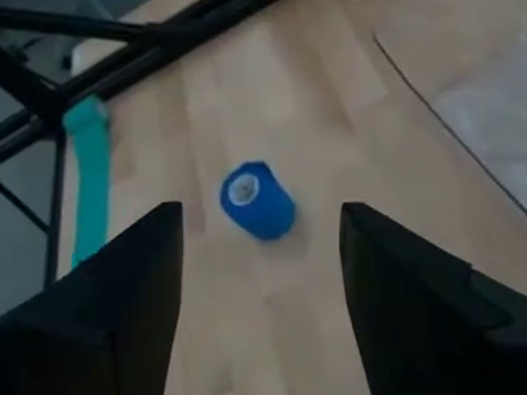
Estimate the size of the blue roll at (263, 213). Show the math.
Real span ≈ 7.0 cm
Edge pixels: (234, 172), (280, 236)
Span in pixels = sqrt((280 - 234)^2 + (236 - 172)^2) = 79 px
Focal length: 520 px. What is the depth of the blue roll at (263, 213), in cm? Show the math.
Depth = focal length * real span / span in pixels = 520 * 7.0 / 79 = 46.1 cm
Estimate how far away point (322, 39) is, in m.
0.581
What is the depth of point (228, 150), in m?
0.564
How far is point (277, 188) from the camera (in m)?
0.459
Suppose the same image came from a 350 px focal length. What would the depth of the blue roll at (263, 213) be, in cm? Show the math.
Depth = focal length * real span / span in pixels = 350 * 7.0 / 79 = 31.0 cm
